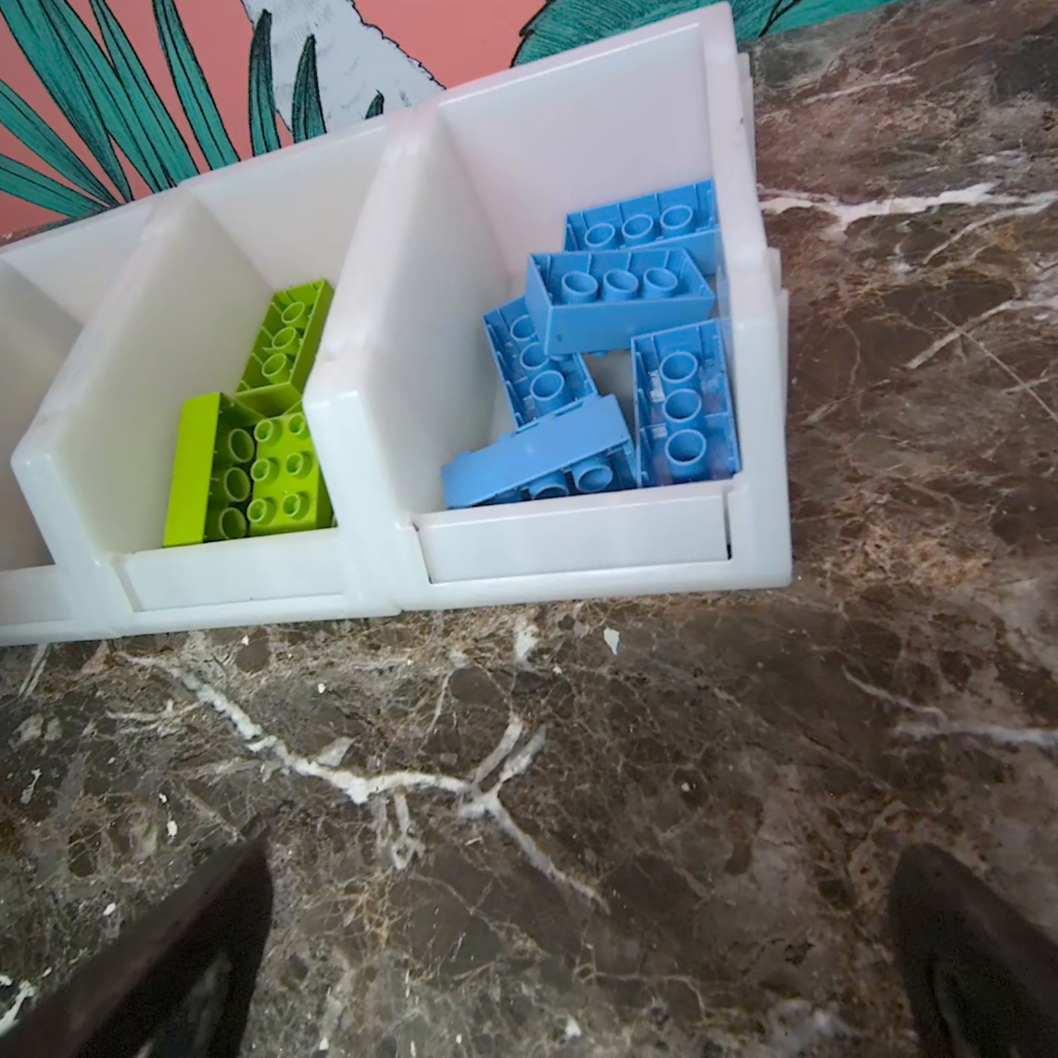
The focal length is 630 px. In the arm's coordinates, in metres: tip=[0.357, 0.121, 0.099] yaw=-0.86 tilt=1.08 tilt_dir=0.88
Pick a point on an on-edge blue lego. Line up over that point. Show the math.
On-edge blue lego: pixel (689, 449)
Where the gripper would land: (669, 914)
Error right in the picture ≈ 0.023 m
Error up in the picture ≈ 0.120 m
Picture right, in the arm's axes = (cos(yaw), sin(yaw)) = (cos(-0.86), sin(-0.86)) = (0.652, -0.758)
Picture up, in the arm's axes = (-sin(yaw), cos(yaw)) = (0.758, 0.652)
Move = error right · picture right + error up · picture up = 0.023 · (0.652, -0.758) + 0.120 · (0.758, 0.652) = (0.106, 0.061) m
New position = tip + move = (0.357, 0.121) + (0.106, 0.061) = (0.463, 0.182) m
Distance to move = √(0.106² + 0.061²) = 0.122 m
Lined up to begin with (within 0.02 m)? 0.122 ≥ 0.02, so no
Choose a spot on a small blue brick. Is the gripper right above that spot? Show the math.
Small blue brick: pixel (659, 221)
Where the gripper would land: (669, 914)
Error right in the picture ≈ 0.024 m
Error up in the picture ≈ 0.230 m
Picture right, in the arm's axes = (cos(yaw), sin(yaw)) = (cos(-0.86), sin(-0.86)) = (0.652, -0.758)
Picture up, in the arm's axes = (-sin(yaw), cos(yaw)) = (0.758, 0.652)
Move = error right · picture right + error up · picture up = 0.024 · (0.652, -0.758) + 0.230 · (0.758, 0.652) = (0.190, 0.132) m
New position = tip + move = (0.357, 0.121) + (0.190, 0.132) = (0.547, 0.253) m
Distance to move = √(0.190² + 0.132²) = 0.231 m
Lined up (within 0.02 m)? 0.231 ≥ 0.02, so no
